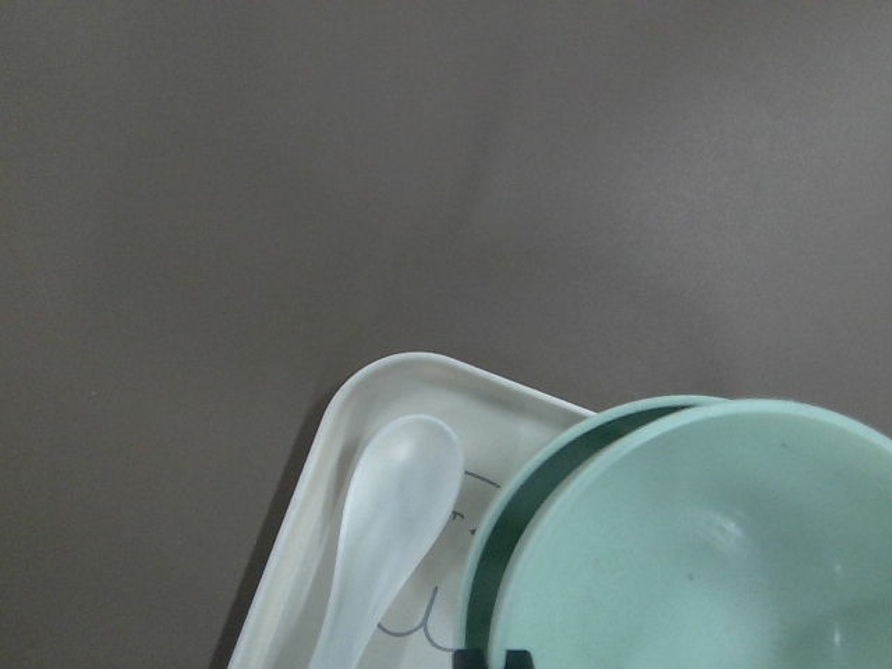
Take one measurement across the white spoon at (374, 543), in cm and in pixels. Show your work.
True size ≈ 2.9 cm
Edge pixels: (340, 531), (420, 560)
Apparent size = √((420 − 340)² + (560 − 531)²) = 85 px
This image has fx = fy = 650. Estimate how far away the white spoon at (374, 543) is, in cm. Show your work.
Depth = focal length × true size ÷ apparent size = 650 × 2.9 ÷ 85 = 22.2 cm
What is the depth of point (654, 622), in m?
0.20
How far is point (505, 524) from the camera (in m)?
0.19
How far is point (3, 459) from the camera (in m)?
0.22
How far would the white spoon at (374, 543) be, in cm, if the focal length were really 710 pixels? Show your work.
Depth = focal length × true size ÷ apparent size = 710 × 2.9 ÷ 85 = 24.2 cm
